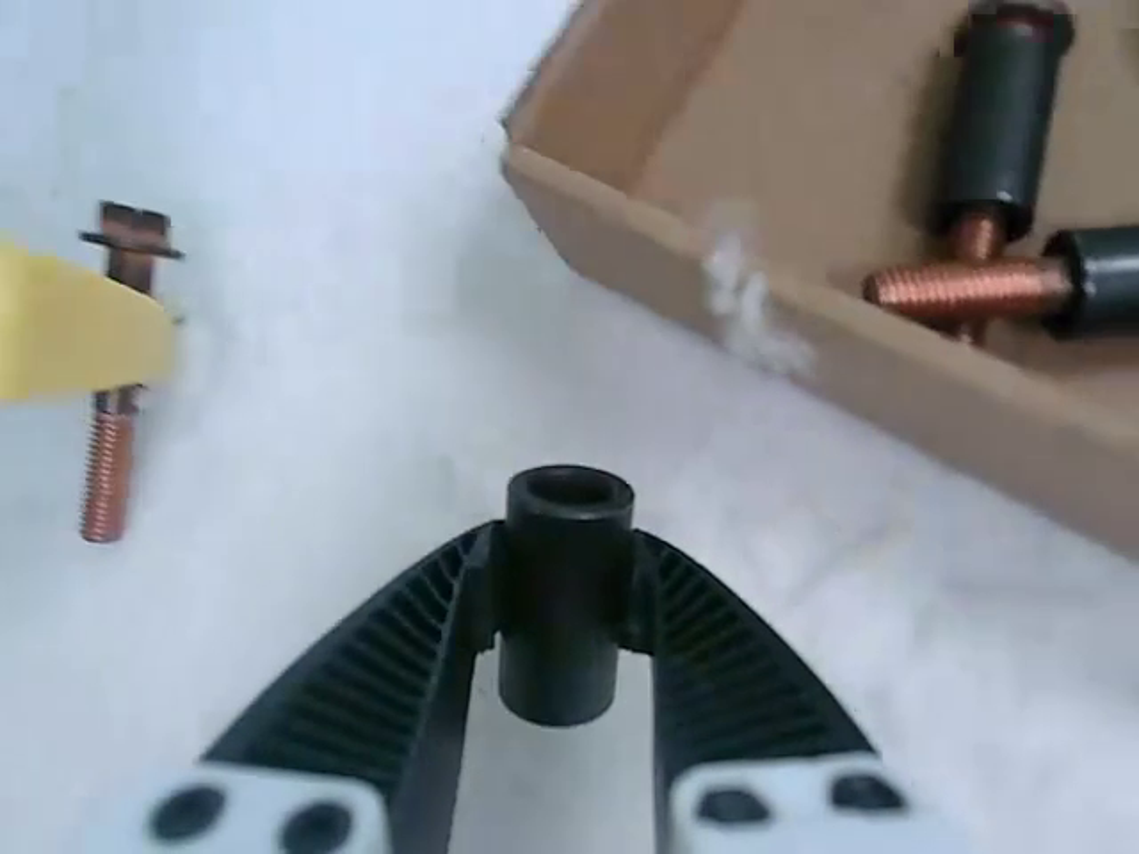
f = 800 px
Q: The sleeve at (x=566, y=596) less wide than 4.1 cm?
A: Yes.
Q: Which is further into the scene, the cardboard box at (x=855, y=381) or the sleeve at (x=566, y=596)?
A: Of the cardboard box at (x=855, y=381) and the sleeve at (x=566, y=596), the camera is farther from the cardboard box.
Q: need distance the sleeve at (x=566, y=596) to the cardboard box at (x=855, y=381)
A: Taking depth into account, the sleeve at (x=566, y=596) and the cardboard box at (x=855, y=381) are 6.2 cm apart.
